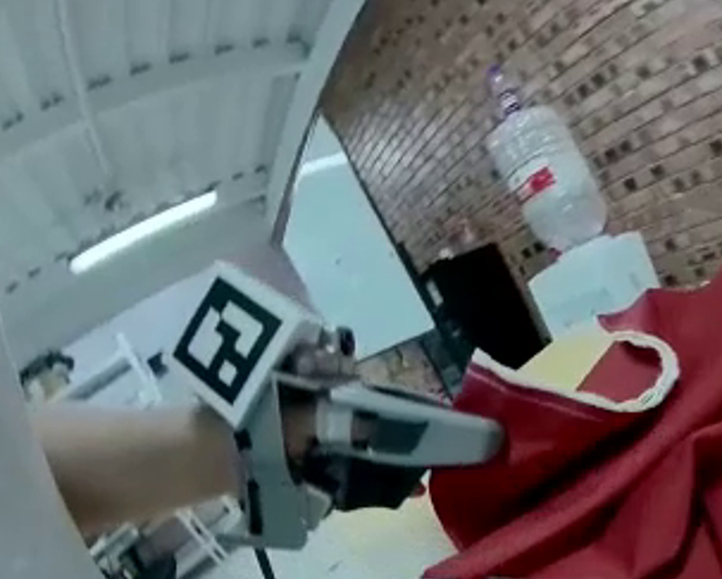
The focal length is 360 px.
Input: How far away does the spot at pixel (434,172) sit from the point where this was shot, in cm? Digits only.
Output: 184.8
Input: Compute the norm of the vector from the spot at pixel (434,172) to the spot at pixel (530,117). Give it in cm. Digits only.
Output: 84.0
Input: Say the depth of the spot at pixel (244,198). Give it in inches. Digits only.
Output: 150.8
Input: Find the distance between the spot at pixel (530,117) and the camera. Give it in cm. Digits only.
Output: 101.8
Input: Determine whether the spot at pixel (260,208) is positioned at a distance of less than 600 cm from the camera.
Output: Yes.
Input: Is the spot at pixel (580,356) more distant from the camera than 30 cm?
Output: Yes.
